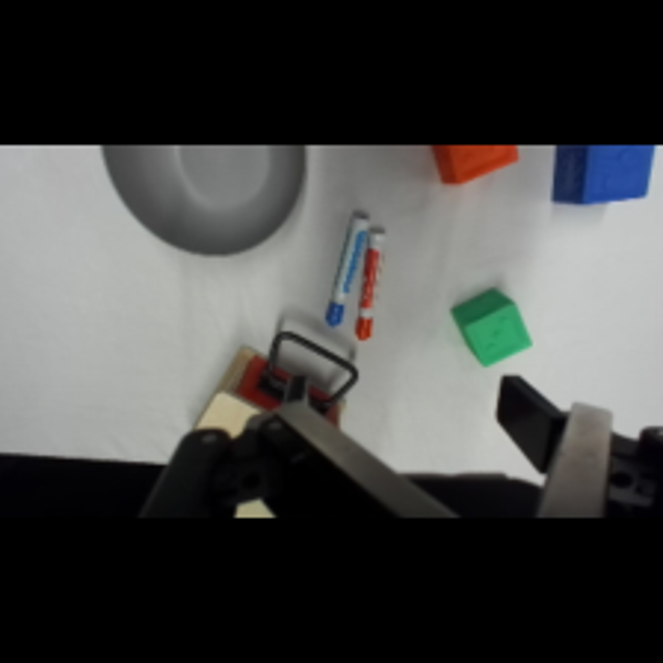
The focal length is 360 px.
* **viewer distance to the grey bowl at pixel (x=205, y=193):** 366 millimeters
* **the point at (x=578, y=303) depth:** 404 millimeters
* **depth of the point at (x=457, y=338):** 422 millimeters
